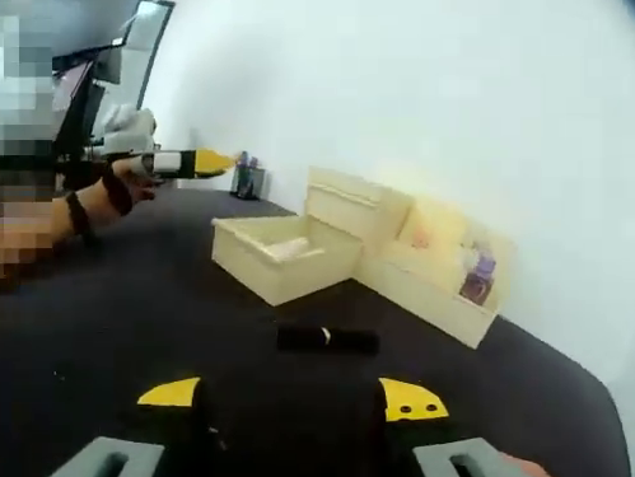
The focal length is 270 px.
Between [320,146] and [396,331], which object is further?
[320,146]

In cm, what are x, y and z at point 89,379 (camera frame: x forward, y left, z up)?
(10.9, 14.7, -9.0)

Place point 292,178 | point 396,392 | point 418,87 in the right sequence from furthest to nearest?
point 292,178, point 418,87, point 396,392

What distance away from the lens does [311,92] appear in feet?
2.271

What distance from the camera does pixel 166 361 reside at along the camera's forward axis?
0.512 ft

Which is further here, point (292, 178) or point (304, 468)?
point (292, 178)

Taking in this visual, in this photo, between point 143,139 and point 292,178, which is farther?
point 292,178

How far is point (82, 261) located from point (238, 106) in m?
0.861

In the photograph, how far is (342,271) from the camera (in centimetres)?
37.5

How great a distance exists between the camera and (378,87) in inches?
22.28

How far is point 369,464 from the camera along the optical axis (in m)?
0.120

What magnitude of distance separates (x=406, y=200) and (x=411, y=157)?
0.472 ft

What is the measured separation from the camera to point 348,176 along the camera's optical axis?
40.4cm

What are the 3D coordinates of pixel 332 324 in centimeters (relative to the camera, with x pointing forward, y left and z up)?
(27.1, -1.7, -9.0)

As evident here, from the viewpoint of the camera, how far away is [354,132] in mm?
621

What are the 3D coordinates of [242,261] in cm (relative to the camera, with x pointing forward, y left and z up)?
(29.7, 8.5, -2.6)

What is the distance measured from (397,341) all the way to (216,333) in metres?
0.189

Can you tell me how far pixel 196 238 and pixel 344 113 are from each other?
0.476 metres

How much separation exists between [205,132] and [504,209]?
3.758ft

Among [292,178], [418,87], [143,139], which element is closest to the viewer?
[143,139]

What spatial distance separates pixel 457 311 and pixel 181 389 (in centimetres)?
32.6

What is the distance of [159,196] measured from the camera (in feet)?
1.945

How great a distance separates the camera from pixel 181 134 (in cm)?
123.2
